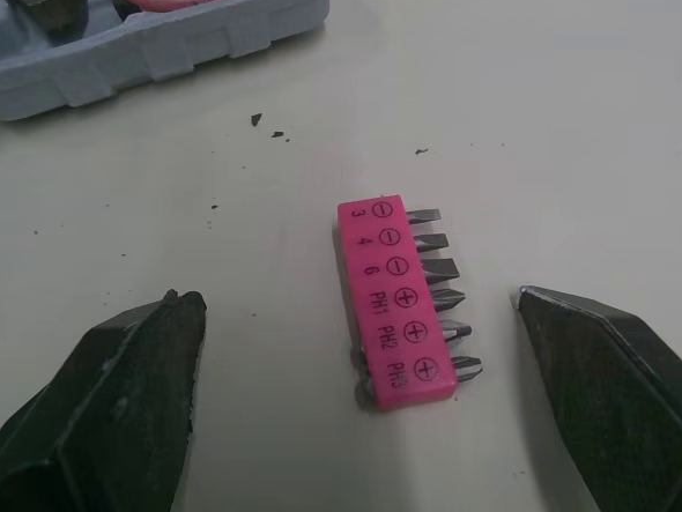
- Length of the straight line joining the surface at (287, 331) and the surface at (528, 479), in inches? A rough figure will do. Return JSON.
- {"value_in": 2}
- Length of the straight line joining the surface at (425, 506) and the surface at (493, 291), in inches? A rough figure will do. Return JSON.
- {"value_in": 2}
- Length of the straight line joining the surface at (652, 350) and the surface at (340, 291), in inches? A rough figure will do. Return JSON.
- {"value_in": 2}
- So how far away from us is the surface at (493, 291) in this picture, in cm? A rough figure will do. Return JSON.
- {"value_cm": 10}
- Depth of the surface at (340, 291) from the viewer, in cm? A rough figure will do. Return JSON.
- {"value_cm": 10}
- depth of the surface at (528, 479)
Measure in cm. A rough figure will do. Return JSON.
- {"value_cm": 8}
